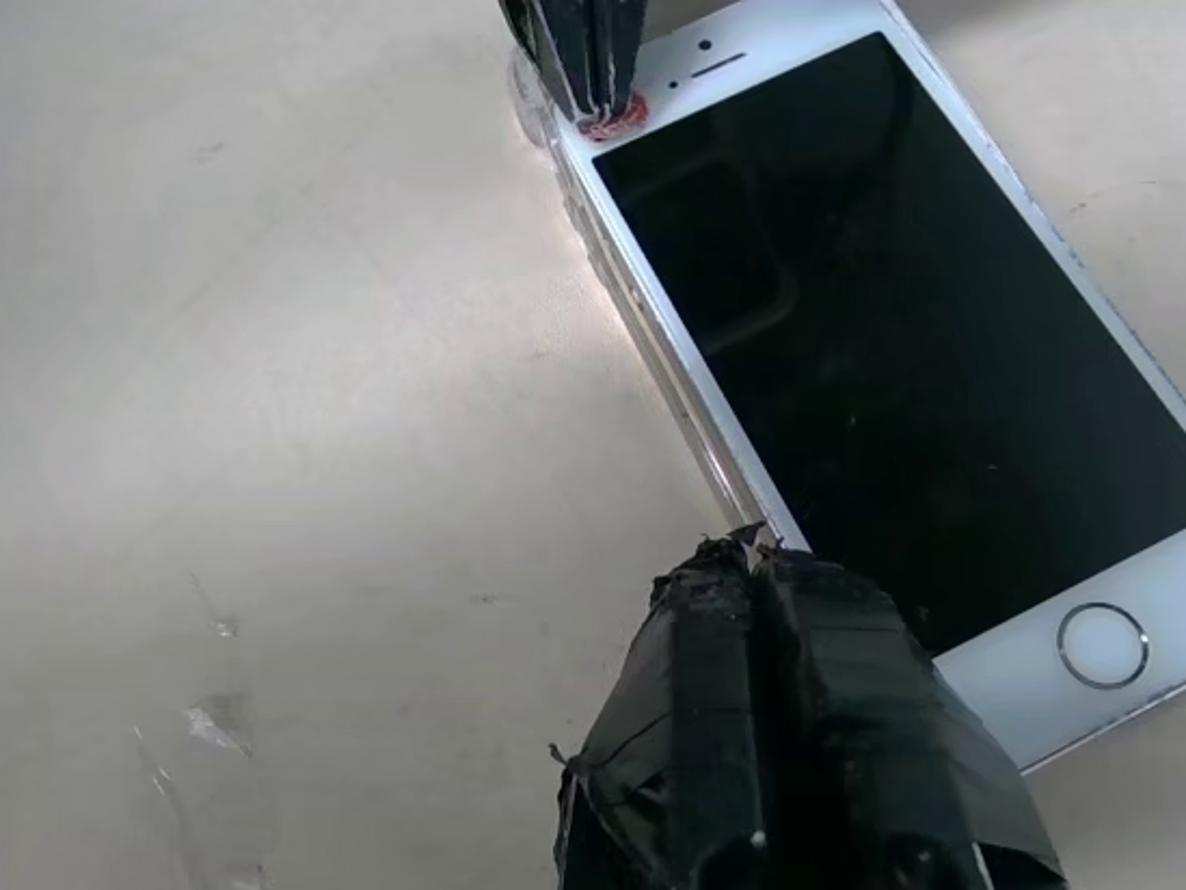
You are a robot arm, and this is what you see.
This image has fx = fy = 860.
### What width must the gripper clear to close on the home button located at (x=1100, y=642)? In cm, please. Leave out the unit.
1.1

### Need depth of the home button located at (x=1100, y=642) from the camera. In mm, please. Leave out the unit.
100

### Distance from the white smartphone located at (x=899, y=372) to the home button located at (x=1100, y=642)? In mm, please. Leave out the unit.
41

